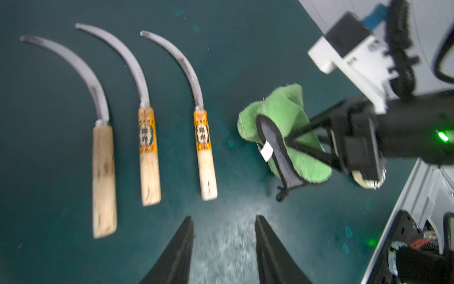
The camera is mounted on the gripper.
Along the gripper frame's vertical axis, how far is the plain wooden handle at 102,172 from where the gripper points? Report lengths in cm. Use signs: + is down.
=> 3.7
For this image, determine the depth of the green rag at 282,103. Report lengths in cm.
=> 20.4
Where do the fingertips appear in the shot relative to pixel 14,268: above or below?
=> above
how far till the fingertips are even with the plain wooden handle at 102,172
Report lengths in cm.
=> 9.6
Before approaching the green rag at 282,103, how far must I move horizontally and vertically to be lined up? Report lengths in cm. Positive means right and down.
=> (7.4, -3.4)
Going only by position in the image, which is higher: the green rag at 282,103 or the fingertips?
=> the green rag at 282,103
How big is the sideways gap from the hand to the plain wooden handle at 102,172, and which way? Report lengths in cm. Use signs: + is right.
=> -15.2
